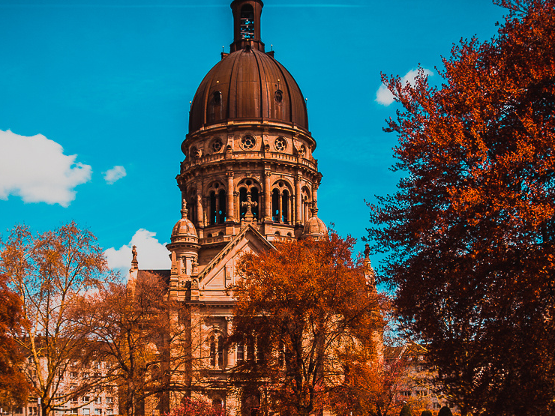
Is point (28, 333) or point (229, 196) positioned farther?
point (229, 196)

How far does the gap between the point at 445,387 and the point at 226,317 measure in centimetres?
4581

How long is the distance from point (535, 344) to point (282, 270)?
16.3 metres

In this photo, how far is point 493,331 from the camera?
17230 mm

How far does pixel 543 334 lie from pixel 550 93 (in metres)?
5.94

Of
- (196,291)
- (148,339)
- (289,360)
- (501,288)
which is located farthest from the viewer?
(196,291)

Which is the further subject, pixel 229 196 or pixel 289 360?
pixel 229 196

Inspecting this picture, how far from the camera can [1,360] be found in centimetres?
3830

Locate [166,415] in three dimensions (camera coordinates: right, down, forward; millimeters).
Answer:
(-8549, 16068, 52848)

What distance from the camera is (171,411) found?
50342 millimetres

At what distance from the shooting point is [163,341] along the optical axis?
48954mm

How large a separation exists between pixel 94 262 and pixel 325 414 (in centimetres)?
2862

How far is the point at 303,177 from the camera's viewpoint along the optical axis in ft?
254

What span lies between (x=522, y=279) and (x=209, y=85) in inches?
2672

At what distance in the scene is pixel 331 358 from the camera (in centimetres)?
3652

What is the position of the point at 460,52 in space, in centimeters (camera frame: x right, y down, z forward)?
(505, -430, 1950)

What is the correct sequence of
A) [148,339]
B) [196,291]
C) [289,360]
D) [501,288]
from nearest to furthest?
[501,288]
[289,360]
[148,339]
[196,291]

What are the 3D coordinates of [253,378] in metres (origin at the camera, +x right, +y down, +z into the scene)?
(-1.24, 8.72, 34.95)

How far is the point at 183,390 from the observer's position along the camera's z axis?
4889 centimetres

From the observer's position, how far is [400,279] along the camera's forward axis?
18935 mm

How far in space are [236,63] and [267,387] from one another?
2040 inches

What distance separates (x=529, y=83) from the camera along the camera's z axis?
56.5 feet

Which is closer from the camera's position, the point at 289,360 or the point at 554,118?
the point at 554,118
